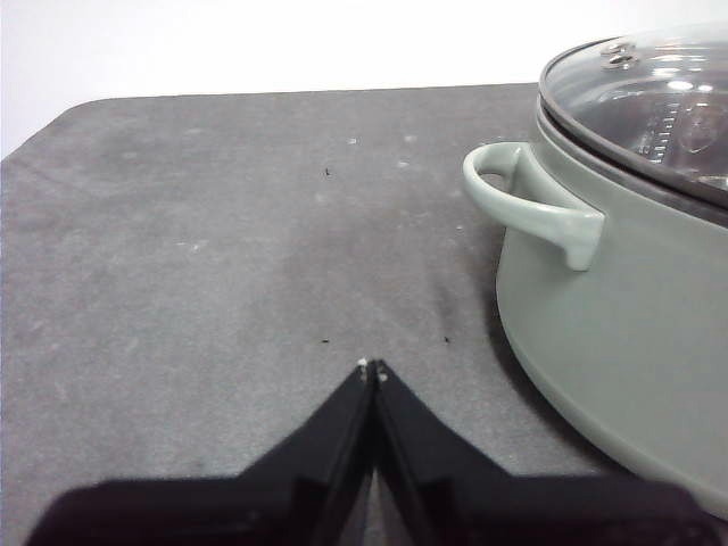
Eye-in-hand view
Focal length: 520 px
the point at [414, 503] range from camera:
0.08 metres
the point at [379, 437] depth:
0.11 metres
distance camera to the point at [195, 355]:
0.30 metres
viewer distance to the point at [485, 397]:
0.27 metres
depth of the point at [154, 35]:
0.68 metres
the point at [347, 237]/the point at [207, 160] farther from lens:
The point at [207, 160]
